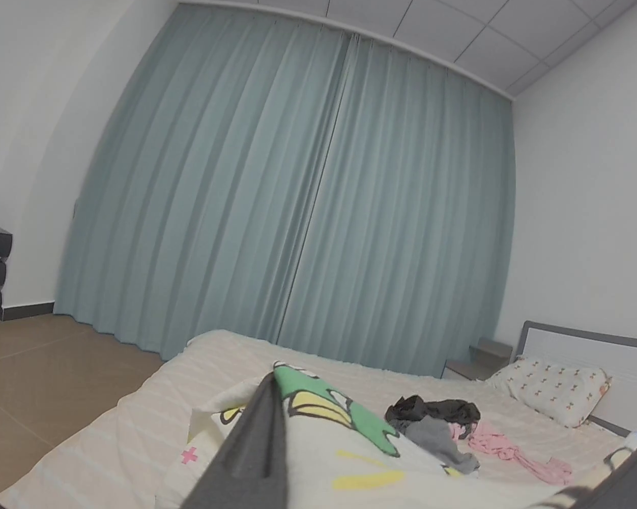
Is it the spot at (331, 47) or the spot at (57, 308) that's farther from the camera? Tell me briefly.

The spot at (331, 47).

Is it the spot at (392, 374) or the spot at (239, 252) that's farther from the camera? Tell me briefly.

The spot at (239, 252).

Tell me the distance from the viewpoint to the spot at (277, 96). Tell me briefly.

Estimated at 168 centimetres.

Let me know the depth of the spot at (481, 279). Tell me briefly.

I'd say 188 centimetres.

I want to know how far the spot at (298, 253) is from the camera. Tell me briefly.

I'd say 166 centimetres.

